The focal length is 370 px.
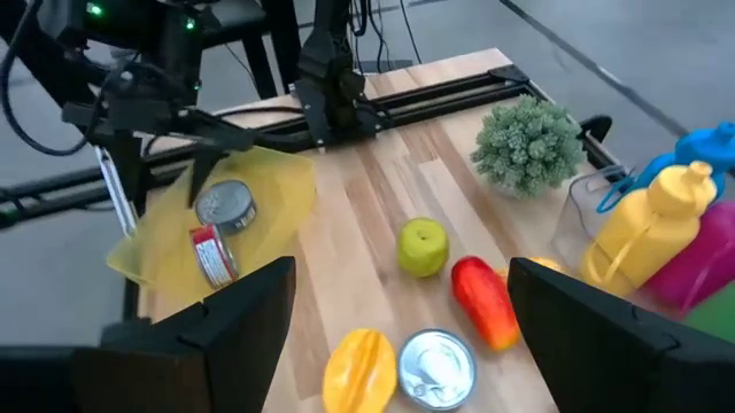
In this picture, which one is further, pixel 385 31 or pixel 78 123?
pixel 385 31

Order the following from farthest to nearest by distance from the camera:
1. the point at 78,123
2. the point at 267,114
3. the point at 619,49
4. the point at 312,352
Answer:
the point at 619,49 → the point at 267,114 → the point at 312,352 → the point at 78,123

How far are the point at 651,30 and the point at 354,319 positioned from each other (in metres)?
3.090

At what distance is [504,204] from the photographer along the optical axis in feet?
1.891

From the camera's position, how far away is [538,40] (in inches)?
97.86

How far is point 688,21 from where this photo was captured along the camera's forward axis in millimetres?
2526

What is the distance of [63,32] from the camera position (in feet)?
1.033

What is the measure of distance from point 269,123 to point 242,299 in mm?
700

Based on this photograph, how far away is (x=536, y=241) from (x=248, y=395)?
528 mm

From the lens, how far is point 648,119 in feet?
6.372

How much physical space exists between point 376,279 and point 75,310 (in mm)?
1499

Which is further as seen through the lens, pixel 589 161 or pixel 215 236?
pixel 589 161

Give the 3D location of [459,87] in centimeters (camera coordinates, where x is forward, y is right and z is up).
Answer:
(75.2, 18.9, 24.4)

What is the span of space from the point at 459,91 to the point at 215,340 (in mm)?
773

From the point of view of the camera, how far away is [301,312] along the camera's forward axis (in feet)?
1.591

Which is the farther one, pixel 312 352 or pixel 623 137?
pixel 623 137

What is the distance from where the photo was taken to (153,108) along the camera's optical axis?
368 mm

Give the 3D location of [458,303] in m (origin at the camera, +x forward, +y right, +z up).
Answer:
(0.481, 0.119, -0.123)

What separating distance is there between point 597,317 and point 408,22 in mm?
3006

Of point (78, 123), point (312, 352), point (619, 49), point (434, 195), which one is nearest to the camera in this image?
point (78, 123)

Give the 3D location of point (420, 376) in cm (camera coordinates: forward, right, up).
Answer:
(39.8, 5.8, -18.0)

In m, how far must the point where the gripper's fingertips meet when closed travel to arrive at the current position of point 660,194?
0.369

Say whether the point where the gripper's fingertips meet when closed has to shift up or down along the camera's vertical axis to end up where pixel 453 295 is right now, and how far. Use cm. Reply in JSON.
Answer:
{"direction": "down", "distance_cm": 9.0}

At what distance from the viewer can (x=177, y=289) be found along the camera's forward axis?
1.687ft

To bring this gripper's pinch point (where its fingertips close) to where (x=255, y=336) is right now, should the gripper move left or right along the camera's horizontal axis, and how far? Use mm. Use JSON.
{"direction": "left", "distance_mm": 34}

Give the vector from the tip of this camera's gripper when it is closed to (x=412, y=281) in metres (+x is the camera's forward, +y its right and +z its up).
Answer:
(0.394, 0.052, -0.080)

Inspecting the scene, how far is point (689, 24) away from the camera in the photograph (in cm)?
249.4
